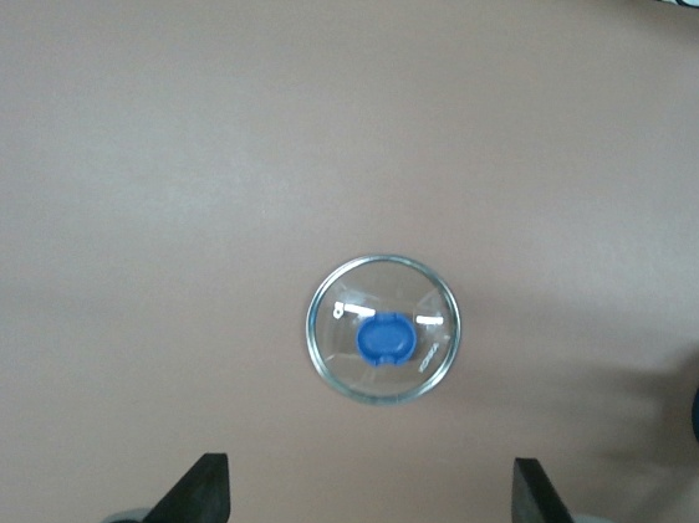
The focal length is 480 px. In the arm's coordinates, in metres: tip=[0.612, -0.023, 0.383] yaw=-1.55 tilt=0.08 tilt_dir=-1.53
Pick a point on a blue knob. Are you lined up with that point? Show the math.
Blue knob: pixel (386, 336)
Where the gripper would land: (367, 336)
Offset right in the image ≈ 0.019 m
Offset up in the image ≈ 0.001 m
Image right, in the arm's axes = (cos(yaw), sin(yaw)) = (cos(-1.55), sin(-1.55)) = (0.021, -1.000)
Image up, in the arm's axes = (-sin(yaw), cos(yaw)) = (1.000, 0.021)
Move = offset right × image right + offset up × image up = 0.019 × (0.021, -1.000) + 0.001 × (1.000, 0.021) = (0.001, -0.019) m
New position = tip + move = (0.612, -0.023) + (0.001, -0.019) = (0.613, -0.042) m
Length of the move = √(0.001² + (-0.019)²) = 0.019 m
Lined up (within 0.02 m)? 0.019 < 0.02, so yes
